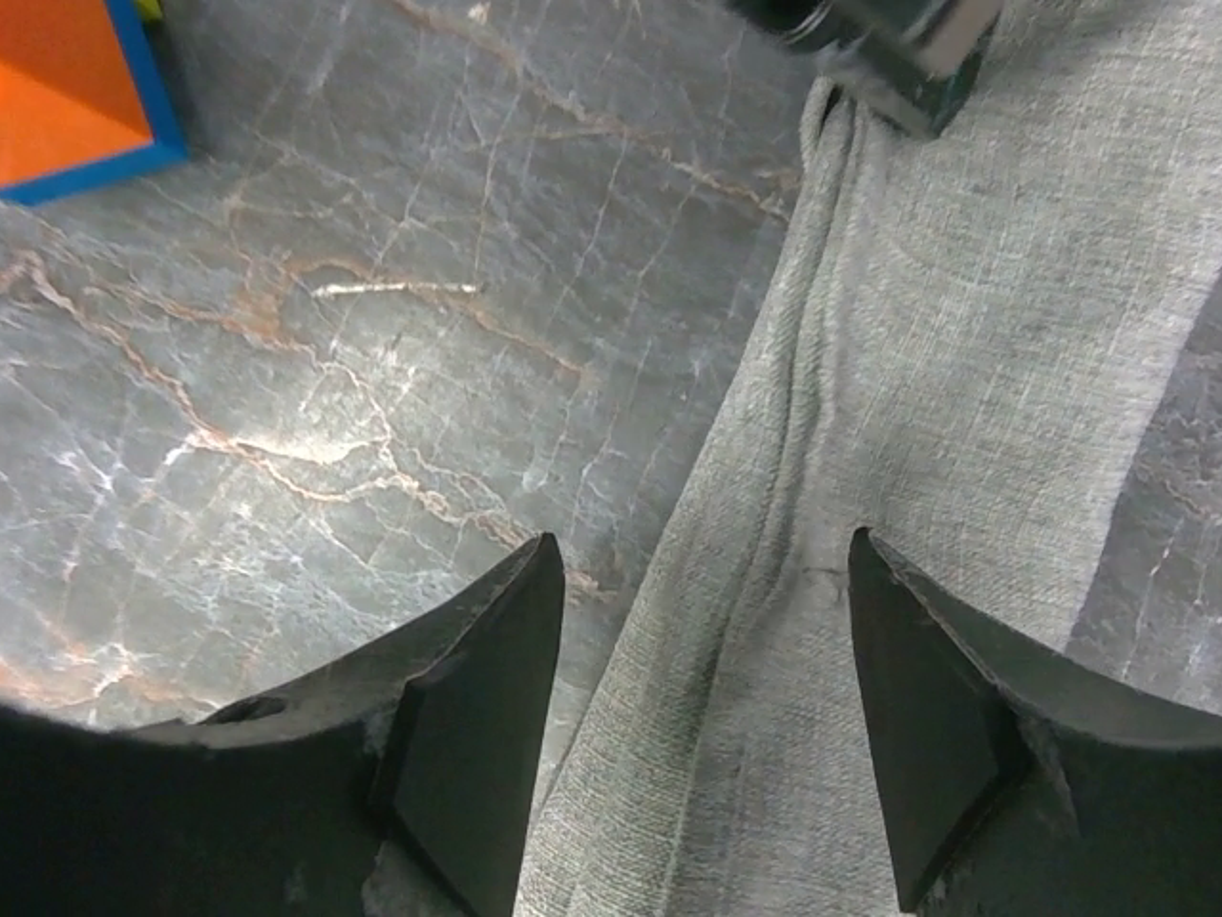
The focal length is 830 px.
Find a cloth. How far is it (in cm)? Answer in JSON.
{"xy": [1001, 258], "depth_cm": 16.1}
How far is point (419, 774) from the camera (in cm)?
7.6
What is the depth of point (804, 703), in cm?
17.0
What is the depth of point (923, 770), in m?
0.099
